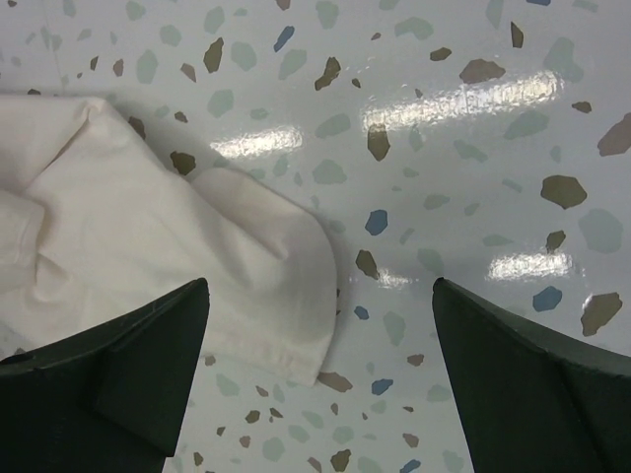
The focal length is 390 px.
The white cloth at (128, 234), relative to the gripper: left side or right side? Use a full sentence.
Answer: To center on the white cloth at (128, 234), the arm must translate left.
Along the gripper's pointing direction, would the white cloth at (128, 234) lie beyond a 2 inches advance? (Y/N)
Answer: Y
